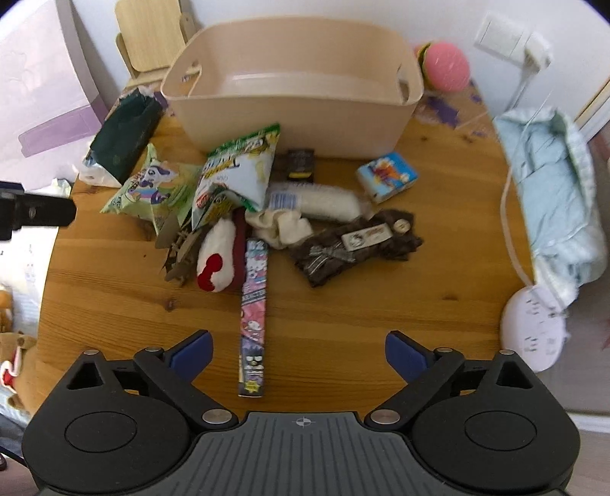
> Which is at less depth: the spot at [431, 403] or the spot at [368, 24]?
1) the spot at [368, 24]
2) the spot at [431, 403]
2)
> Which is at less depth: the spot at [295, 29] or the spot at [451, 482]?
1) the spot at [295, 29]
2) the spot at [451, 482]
2)
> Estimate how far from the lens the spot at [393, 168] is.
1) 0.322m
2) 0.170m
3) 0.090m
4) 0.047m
1)
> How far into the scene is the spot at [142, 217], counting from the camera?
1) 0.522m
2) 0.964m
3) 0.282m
3)
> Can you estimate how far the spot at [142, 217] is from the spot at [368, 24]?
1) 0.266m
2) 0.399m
2)
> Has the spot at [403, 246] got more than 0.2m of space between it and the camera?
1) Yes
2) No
1)
